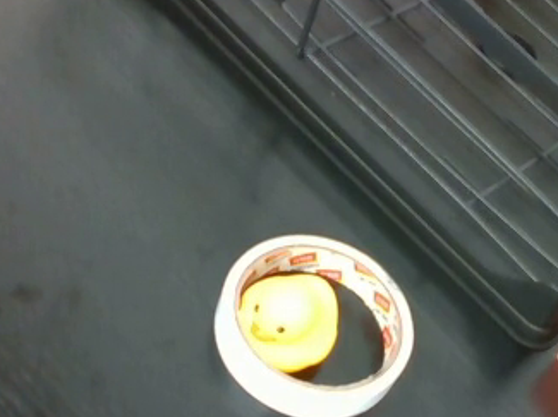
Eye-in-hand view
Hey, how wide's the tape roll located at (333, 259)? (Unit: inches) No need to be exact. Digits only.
4
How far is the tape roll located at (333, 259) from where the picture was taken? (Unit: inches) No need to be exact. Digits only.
20
